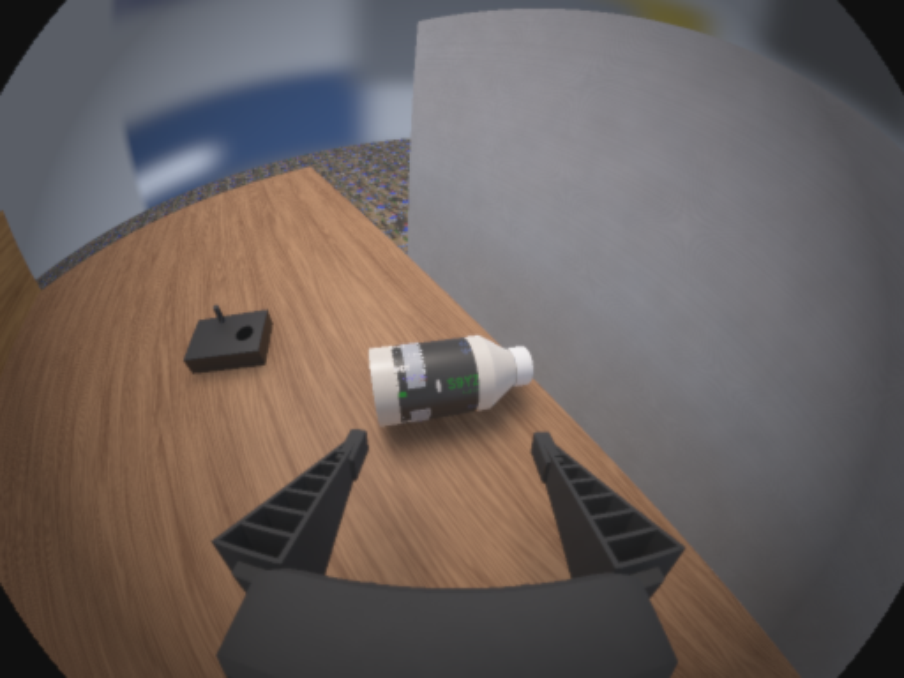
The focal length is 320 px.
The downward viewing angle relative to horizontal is 47 degrees.
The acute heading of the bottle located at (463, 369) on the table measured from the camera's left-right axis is 14 degrees.
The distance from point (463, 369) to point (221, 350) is 21.4cm.
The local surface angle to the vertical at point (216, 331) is 89 degrees.
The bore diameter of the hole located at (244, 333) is 1.9cm.
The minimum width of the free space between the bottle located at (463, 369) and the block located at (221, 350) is 10.4cm.
